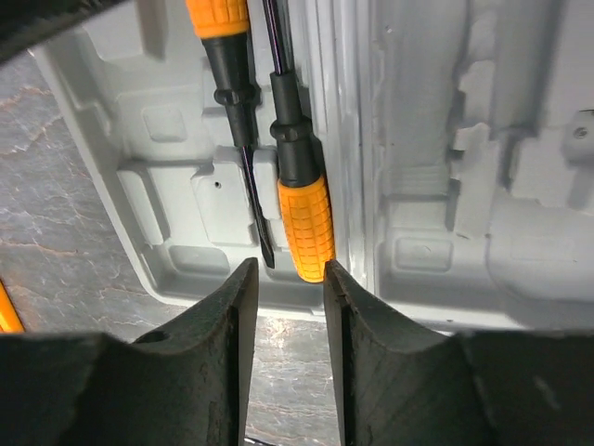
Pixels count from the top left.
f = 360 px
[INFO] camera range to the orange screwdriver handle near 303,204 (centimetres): 15.1
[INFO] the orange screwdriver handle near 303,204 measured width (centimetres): 2.1
